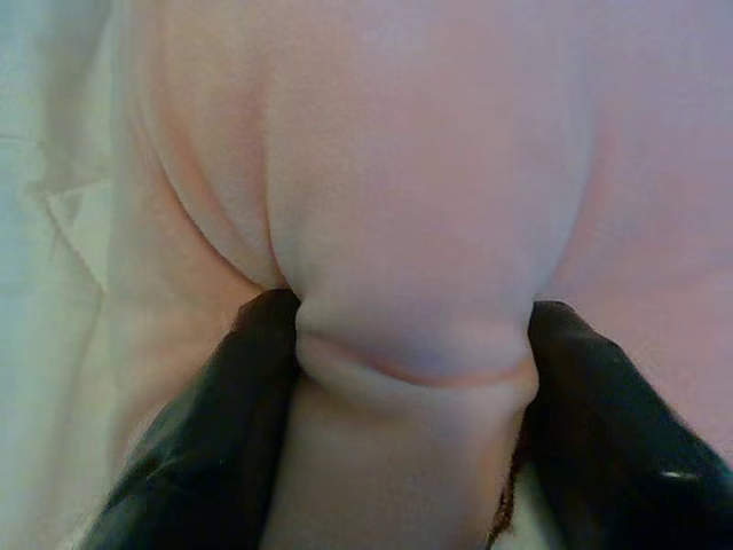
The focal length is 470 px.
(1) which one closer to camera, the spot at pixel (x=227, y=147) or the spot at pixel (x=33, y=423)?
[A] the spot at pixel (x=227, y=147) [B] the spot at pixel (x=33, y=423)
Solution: [A] the spot at pixel (x=227, y=147)
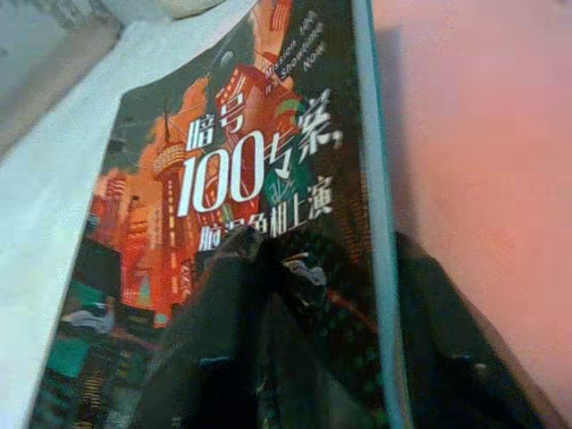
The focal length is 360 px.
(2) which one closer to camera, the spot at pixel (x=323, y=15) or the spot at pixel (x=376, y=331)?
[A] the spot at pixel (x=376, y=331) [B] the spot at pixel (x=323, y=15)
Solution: [A] the spot at pixel (x=376, y=331)
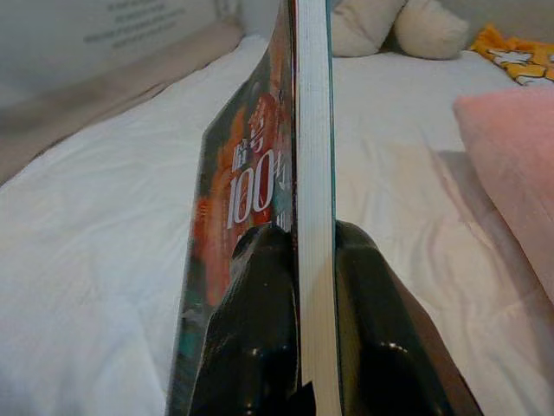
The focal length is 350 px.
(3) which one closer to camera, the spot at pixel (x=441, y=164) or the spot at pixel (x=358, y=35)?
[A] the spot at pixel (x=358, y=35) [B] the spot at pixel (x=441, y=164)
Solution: [B] the spot at pixel (x=441, y=164)
